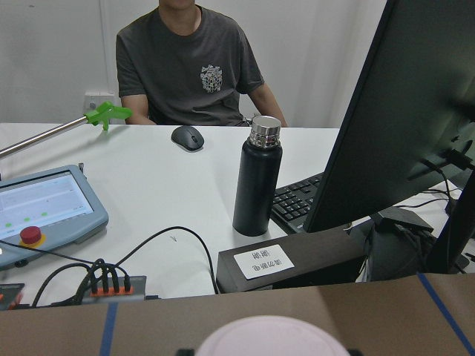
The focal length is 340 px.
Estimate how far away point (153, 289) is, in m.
0.54
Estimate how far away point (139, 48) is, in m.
1.13
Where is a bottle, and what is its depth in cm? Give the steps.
Location: (261, 155)
Edges: (239, 173), (277, 178)
Span in the image = √((277 - 239)² + (178 - 173)²) = 38 px
Actual span ≈ 6.7 cm
Depth = focal length × actual span / span in the image = 340 × 6.7 / 38 = 59.9 cm
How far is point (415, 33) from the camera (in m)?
0.34
